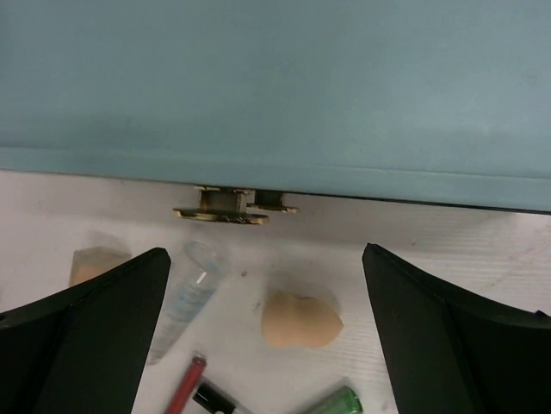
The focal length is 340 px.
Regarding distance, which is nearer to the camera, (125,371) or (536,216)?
(125,371)

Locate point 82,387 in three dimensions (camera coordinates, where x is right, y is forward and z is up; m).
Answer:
(-0.049, 0.084, -0.044)

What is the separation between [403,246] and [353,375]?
103 mm

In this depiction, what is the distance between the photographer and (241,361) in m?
0.270

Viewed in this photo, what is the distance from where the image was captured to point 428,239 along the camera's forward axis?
0.240 metres

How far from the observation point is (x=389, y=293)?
11.5cm

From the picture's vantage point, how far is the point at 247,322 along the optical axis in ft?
0.882

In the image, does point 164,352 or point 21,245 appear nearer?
point 164,352

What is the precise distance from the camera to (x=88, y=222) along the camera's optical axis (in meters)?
0.299

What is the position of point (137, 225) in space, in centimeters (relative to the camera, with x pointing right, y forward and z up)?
(-11.9, 28.9, -1.4)

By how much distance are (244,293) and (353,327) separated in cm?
8.6

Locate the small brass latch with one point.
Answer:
(225, 208)

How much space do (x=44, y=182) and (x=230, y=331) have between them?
0.218 m

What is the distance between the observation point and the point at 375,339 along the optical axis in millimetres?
249

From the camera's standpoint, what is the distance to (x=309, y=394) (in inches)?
10.21

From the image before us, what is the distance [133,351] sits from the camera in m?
0.112

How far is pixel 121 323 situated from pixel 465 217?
22.3 centimetres

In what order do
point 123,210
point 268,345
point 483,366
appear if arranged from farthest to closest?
point 123,210
point 268,345
point 483,366
